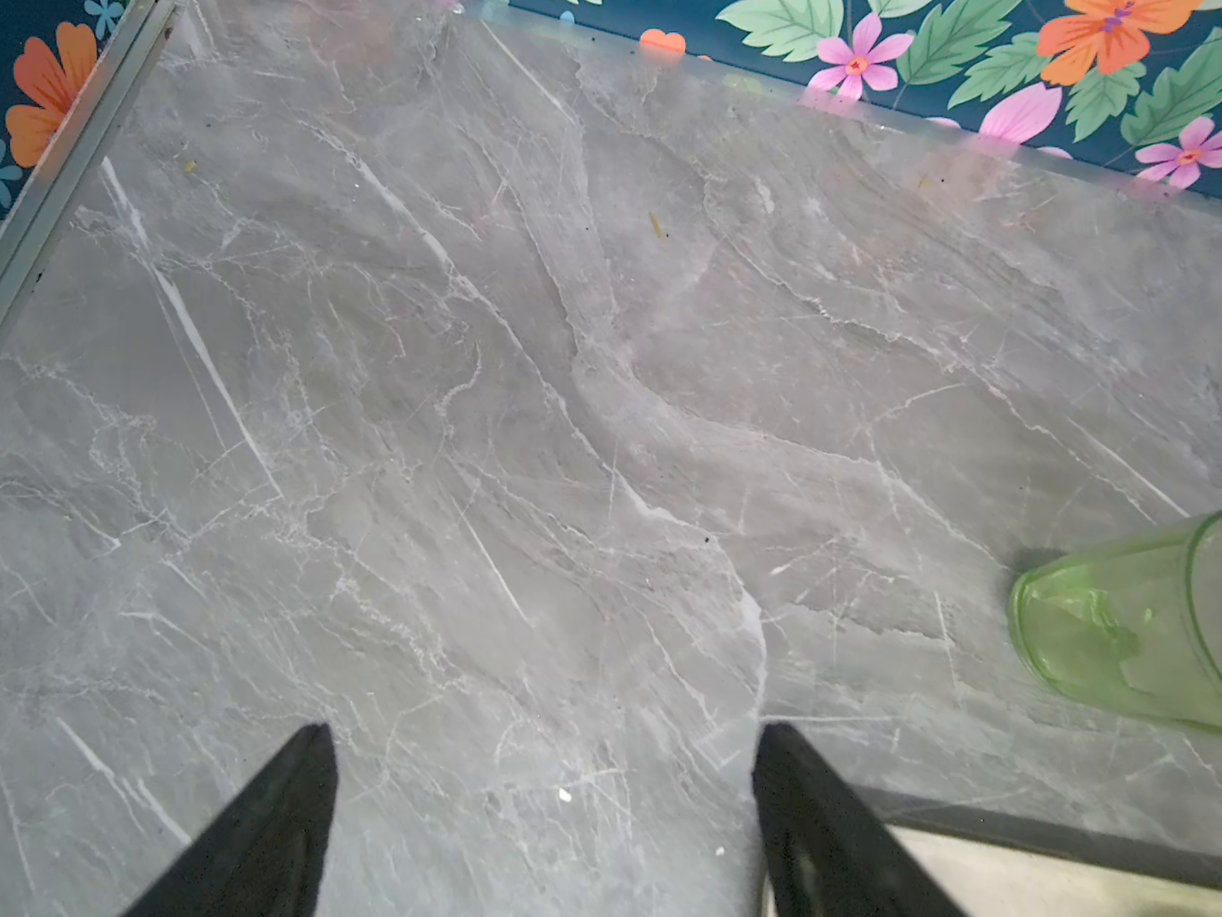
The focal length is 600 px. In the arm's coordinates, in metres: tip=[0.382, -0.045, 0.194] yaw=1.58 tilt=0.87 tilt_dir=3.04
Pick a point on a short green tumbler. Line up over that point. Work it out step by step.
Short green tumbler: at (1212, 622)
Where the gripper would land: (493, 716)
Gap right in the image ~ 0.255 m
Gap up in the image ~ 0.028 m
Image right, in the arm's axes = (cos(yaw), sin(yaw)) = (cos(1.58), sin(1.58)) = (-0.009, 1.000)
Image up, in the arm's axes = (-sin(yaw), cos(yaw)) = (-1.000, -0.009)
Move = gap right * image right + gap up * image up = 0.255 * (-0.009, 1.000) + 0.028 * (-1.000, -0.009) = (-0.030, 0.255) m
Target = tip + move = (0.382, -0.045) + (-0.030, 0.255) = (0.352, 0.210) m
Distance to move = sqrt((-0.030)**2 + 0.255**2) = 0.257 m
Lined up to begin with (within 0.02 m)? 0.257 >= 0.02, so no
